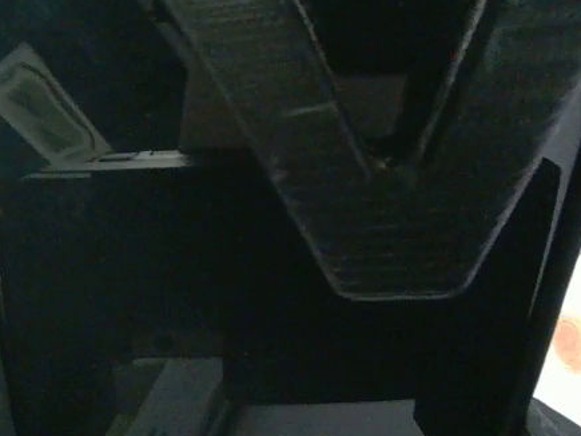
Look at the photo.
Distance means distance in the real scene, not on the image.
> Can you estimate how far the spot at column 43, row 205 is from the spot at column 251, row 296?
2.8 centimeters
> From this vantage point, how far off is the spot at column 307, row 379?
7.9 centimeters
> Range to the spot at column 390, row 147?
6.2 centimeters
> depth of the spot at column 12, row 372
7.1 centimeters
